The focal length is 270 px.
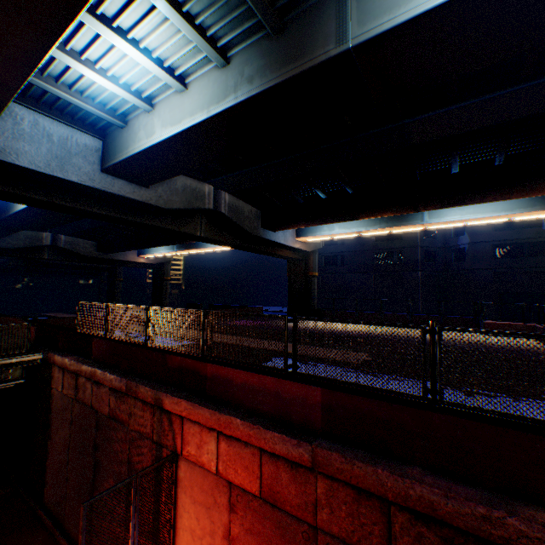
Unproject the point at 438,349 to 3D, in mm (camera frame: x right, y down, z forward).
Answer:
(2529, 1177, 4160)

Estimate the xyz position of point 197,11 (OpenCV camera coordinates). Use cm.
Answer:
(-176, -618, 645)

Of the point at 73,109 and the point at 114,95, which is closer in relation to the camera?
the point at 114,95

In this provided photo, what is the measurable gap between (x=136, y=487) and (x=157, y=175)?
429 inches

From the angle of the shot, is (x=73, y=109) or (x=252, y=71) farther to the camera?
(x=73, y=109)

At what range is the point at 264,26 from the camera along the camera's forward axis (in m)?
6.80

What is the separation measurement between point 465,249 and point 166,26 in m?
35.0

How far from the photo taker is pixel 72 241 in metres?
32.9

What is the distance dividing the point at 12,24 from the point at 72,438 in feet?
40.1

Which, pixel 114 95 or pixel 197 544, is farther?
pixel 114 95

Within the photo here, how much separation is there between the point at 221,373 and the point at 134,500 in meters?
3.14

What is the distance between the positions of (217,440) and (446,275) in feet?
118

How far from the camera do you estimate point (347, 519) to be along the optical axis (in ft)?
14.6

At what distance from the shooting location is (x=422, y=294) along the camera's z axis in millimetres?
33156

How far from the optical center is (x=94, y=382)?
941 cm

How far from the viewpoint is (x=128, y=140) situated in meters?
10.3

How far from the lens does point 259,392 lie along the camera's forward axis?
19.1 ft

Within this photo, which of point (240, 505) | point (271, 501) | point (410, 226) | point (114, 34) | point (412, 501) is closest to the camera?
point (412, 501)

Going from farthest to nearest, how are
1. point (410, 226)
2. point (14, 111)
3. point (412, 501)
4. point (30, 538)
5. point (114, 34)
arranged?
point (410, 226) → point (30, 538) → point (14, 111) → point (114, 34) → point (412, 501)

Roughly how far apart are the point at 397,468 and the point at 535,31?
8.18 metres

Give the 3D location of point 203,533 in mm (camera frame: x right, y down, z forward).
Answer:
(-1588, 5971, 6234)

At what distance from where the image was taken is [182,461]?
22.2ft

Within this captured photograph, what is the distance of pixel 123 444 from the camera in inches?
324
